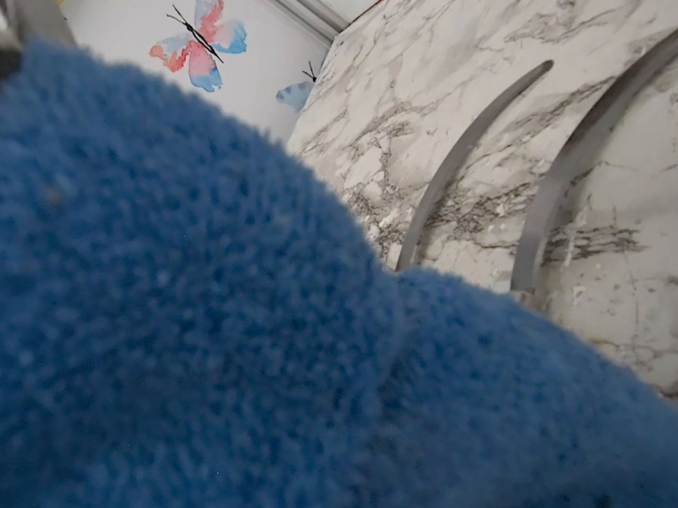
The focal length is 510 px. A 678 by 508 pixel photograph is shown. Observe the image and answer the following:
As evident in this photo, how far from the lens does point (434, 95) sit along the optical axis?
0.471 m

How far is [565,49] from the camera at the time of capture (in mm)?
361

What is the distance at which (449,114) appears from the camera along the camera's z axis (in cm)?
43.6

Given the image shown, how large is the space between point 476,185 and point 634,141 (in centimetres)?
9.8

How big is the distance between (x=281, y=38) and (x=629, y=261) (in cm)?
67.2

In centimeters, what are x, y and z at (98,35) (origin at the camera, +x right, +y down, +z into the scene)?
(-34.4, -29.2, 67.9)

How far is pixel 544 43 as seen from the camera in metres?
0.383

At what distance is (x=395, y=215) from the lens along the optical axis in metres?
0.434

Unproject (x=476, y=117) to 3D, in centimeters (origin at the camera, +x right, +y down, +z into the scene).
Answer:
(9.5, -9.3, 40.6)

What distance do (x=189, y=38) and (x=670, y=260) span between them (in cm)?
68.5

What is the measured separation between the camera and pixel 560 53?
364mm

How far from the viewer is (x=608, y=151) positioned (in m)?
0.298

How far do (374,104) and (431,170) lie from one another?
17.2cm

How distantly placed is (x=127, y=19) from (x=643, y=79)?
2.127ft

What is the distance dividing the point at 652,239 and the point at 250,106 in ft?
2.091

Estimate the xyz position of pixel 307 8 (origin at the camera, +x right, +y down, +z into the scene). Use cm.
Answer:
(-5.6, -35.3, 80.1)

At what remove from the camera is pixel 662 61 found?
0.295m

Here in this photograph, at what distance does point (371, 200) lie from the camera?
1.566 feet
